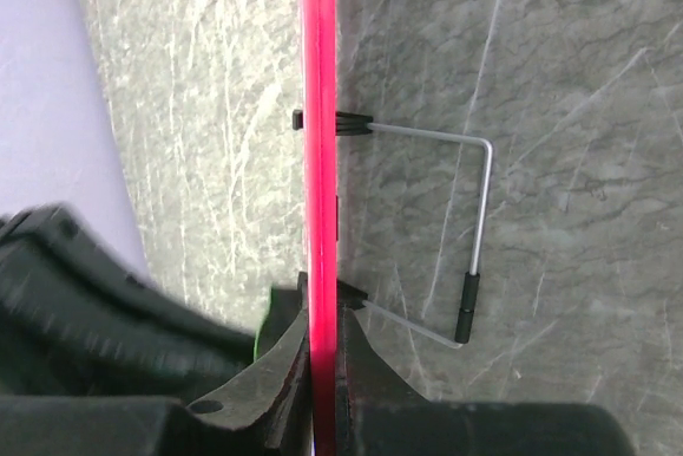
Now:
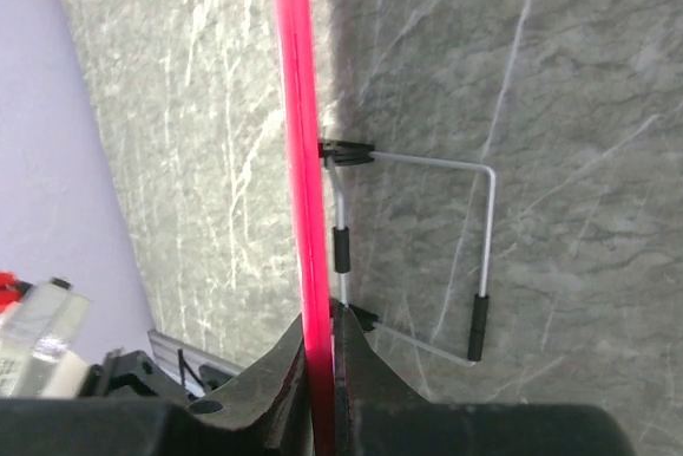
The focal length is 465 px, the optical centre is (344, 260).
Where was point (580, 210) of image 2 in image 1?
[569, 160]
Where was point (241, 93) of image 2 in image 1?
[239, 71]
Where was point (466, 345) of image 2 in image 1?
[456, 317]
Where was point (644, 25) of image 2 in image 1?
out of view
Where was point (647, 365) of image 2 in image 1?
[642, 325]
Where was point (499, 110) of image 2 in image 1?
[485, 61]
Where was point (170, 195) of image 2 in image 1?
[174, 182]
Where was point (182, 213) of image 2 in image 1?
[185, 199]
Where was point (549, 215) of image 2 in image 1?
[537, 168]
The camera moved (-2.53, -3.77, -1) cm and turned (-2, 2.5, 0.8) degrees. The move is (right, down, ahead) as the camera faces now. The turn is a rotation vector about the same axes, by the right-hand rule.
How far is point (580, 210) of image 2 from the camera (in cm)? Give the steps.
Same point in image 1: (569, 160)
Lens distortion: small
Without the rotation = (569, 160) rotated by (2, -2.5, -0.8) degrees = (545, 142)
Parallax in y = 142 - 210 = -68 px
Pixels from centre = 142 - 260 = -118 px
Depth = (focal length * move down - pixels from centre * move ahead) / parallax = (465 * (-3.77) - (-118) * (-1)) / (-68) = (-1753.05 - 118) / (-68) = -1871.05 / (-68) = 27.5 cm
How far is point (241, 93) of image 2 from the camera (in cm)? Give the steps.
Same point in image 1: (239, 71)
Lens distortion: small
Without the rotation = (239, 71) rotated by (2, -2.5, -0.8) degrees = (213, 51)
Parallax in y = 51 - 93 = -42 px
Pixels from centre = 51 - 260 = -209 px
Depth = (focal length * move down - pixels from centre * move ahead) / parallax = (465 * (-3.77) - (-209) * (-1)) / (-42) = (-1753.05 - 209) / (-42) = -1962.05 / (-42) = 46.7 cm
